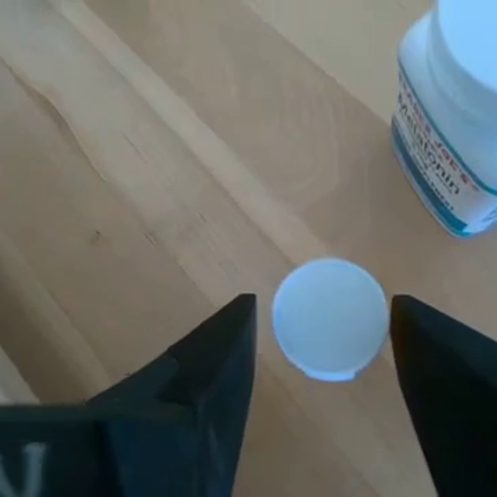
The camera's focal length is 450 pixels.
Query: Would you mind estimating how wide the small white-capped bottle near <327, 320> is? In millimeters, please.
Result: Around 25 mm
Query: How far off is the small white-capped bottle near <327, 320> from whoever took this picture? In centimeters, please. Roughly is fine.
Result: Around 10 cm
